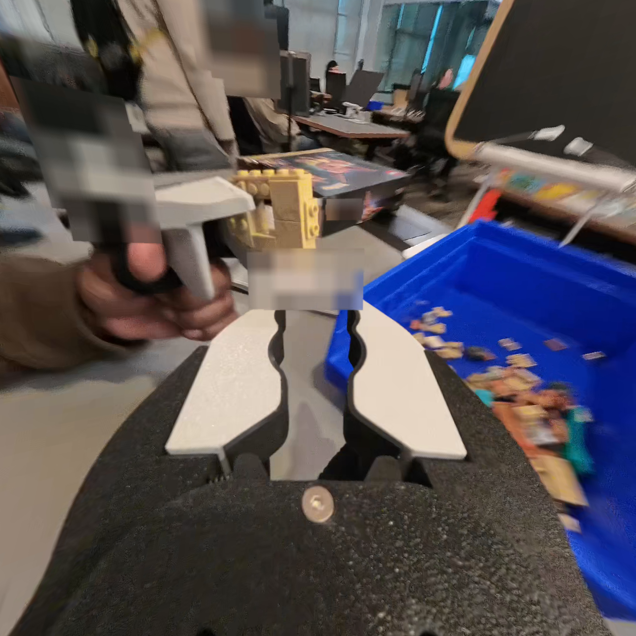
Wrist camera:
Report the point-to-point distance between the printed box near 344,172 and the blue bin near 516,268. In cm, please. -> 38.1 centimetres
Tell me how far it is between pixel 435,100 and pixel 625,489. In cm, please. -> 392.6 centimetres
What is the distance between the camera and the blue bin near 516,268 in cm? -> 33.9 centimetres
how far away is the printed box near 344,172 from the camera in this shot
In cm, please. -> 55.8 centimetres
At what distance from the camera does pixel 490,338 appear in cm? -> 32.6 centimetres
